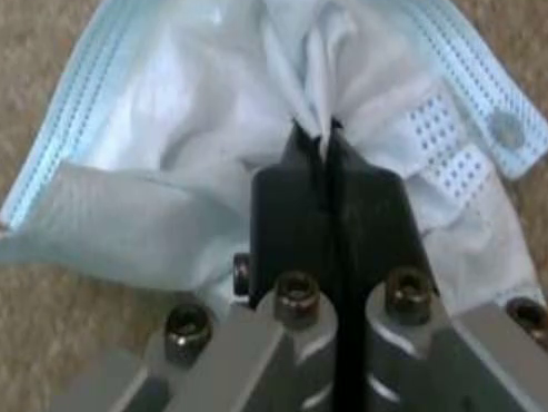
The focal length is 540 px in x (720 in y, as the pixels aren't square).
- the garbage at (267, 120) vs point (231, 365) closest: Point (231, 365).
- camera depth of point (249, 75): 13.9 centimetres.
- farther item, point (233, 186) vs point (39, 15): Point (39, 15).
- point (36, 40) observed depth: 15.1 centimetres.
- depth at point (479, 335): 8.0 centimetres.
- camera depth of point (480, 180): 12.5 centimetres.
- the garbage at (267, 120)–point (233, 186) distance: 1.6 centimetres.
